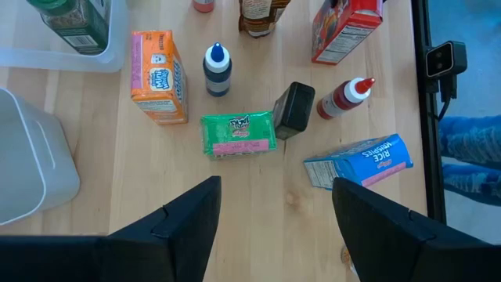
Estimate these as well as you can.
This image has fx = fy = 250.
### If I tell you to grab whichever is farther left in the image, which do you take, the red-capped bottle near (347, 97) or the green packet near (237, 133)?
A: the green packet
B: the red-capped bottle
A

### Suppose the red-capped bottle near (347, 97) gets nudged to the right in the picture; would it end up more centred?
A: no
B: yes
A

